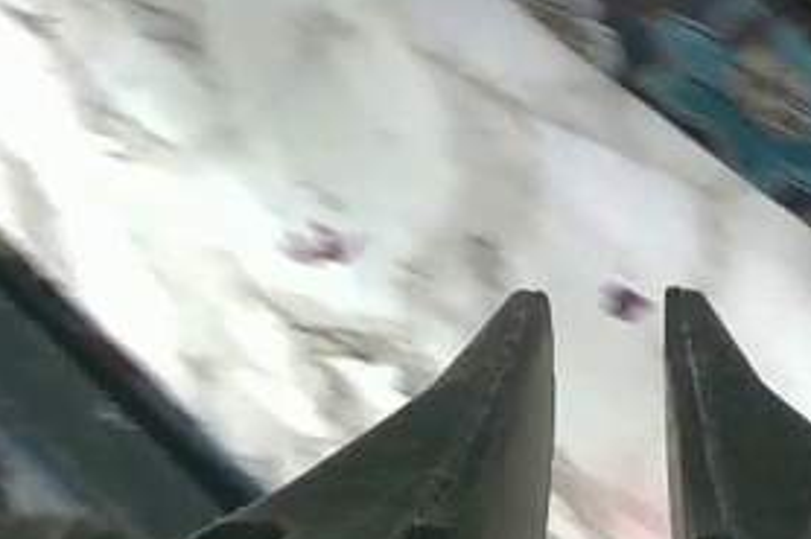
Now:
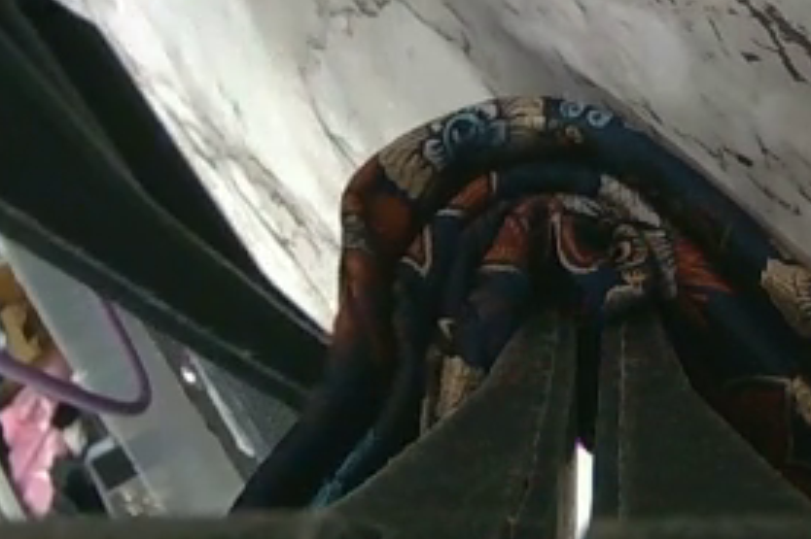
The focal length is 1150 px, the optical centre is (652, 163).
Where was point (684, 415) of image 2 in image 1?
on the gripper
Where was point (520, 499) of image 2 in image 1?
on the gripper
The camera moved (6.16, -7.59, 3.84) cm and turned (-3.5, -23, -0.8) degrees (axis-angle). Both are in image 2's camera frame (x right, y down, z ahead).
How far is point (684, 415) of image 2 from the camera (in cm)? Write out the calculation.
Same point in image 1: it moves with the camera, so can't triangulate
Depth by eye ≈ 9.9 cm
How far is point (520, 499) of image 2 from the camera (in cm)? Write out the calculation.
Same point in image 1: it moves with the camera, so can't triangulate
Depth by eye ≈ 8.2 cm
